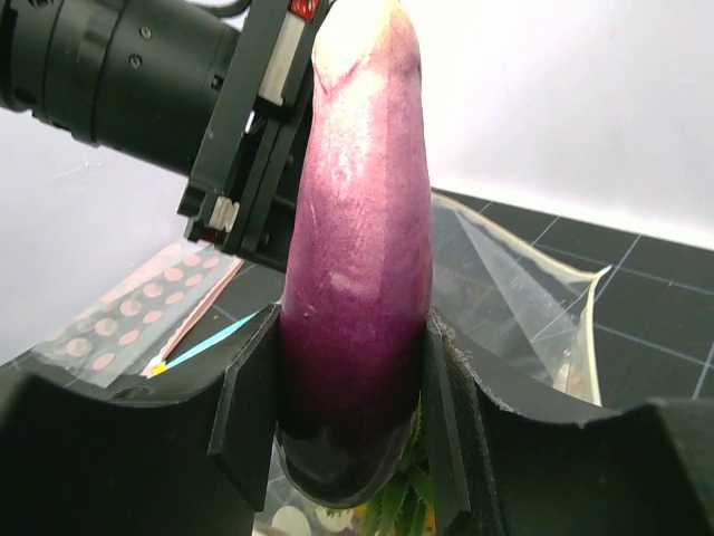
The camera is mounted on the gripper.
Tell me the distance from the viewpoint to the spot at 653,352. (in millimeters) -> 406
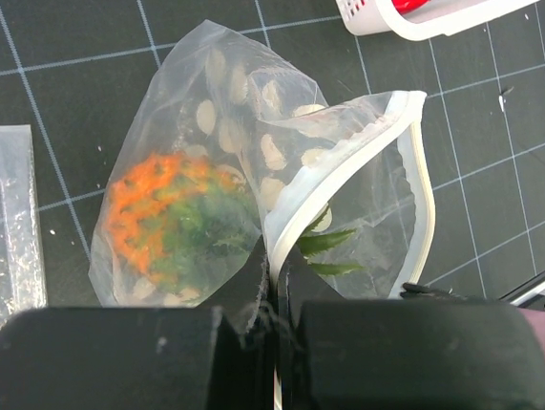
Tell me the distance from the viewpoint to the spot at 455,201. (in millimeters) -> 462
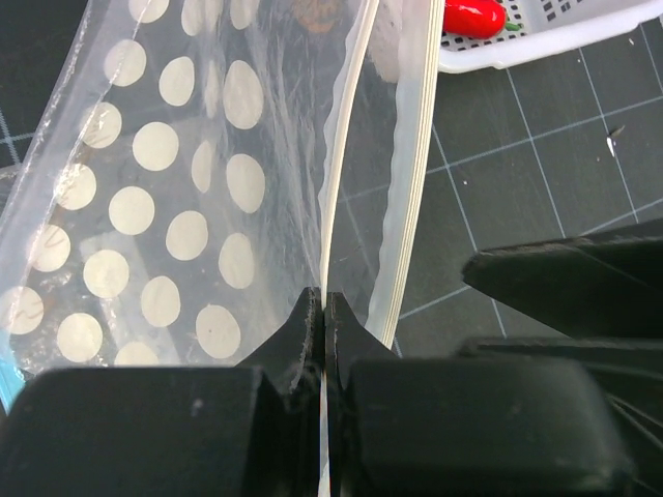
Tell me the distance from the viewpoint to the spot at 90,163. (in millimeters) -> 265
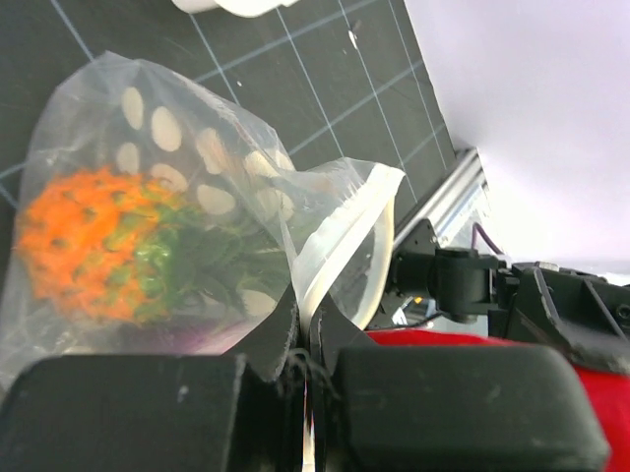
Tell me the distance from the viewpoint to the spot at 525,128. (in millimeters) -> 626
